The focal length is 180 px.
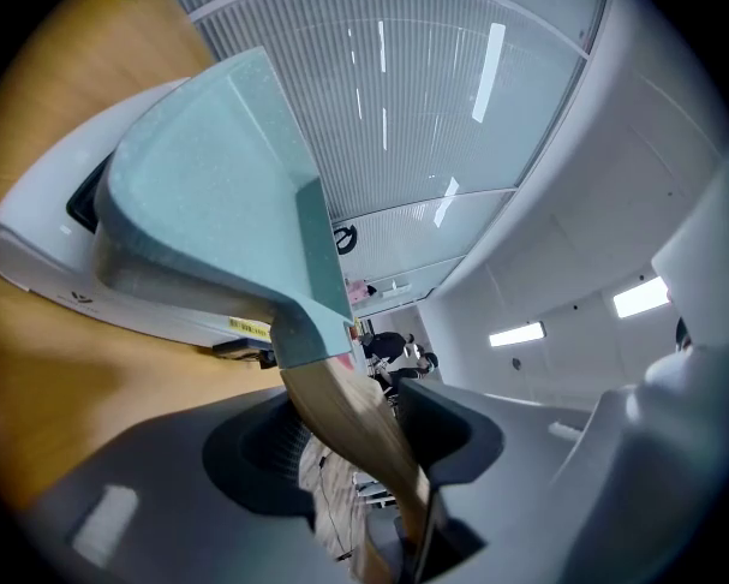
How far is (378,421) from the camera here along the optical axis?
0.06m

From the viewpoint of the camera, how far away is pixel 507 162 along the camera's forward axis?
855 millimetres

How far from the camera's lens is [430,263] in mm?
2087

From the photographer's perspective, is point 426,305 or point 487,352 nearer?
point 487,352

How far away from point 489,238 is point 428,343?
2.62 m

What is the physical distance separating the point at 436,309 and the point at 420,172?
345.5 centimetres

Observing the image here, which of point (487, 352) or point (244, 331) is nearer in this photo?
point (244, 331)

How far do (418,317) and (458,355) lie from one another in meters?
1.22

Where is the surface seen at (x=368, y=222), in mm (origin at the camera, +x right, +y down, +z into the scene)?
(24, -458, 1160)

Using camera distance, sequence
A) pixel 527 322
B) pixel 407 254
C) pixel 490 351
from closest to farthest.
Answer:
pixel 407 254 → pixel 527 322 → pixel 490 351

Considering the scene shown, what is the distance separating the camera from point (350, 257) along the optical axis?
1509 millimetres

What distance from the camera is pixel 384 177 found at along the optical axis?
855 mm

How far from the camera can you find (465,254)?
209.4cm

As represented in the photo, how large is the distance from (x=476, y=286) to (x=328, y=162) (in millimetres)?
3113

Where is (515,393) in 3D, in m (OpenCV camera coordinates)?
(2.677, 1.773, 2.387)

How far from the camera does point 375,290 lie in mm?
1766

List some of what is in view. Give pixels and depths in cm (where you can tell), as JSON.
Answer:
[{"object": "handle", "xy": [346, 423], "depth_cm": 5.9}, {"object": "pan", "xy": [207, 195]}]

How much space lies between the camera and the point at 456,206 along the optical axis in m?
1.21
